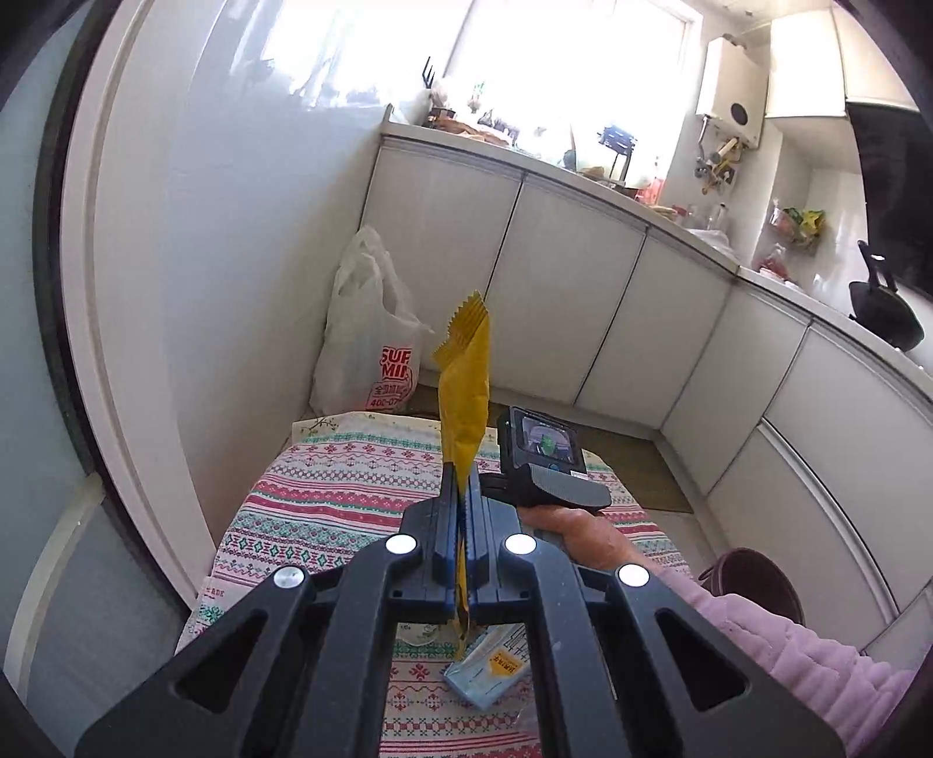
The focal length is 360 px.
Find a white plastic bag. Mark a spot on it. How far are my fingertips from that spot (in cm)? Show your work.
Where the fingertips would meet: pixel (459, 479), depth: about 13.1 cm
White plastic bag: pixel (371, 354), depth: about 86.2 cm
Forward = object depth - fingertip depth = 86.2 - 13.1 = 73.1 cm
Right of the fingertips: about -21.7 cm
Down from the fingertips: about -11.2 cm
Straight-line distance = sqrt(forward^2 + right^2 + down^2) = sqrt(73.1^2 + (-21.7)^2 + (-11.2)^2) = 77.1 cm
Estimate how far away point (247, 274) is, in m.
0.436
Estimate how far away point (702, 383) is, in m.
1.056
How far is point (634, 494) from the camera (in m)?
0.989
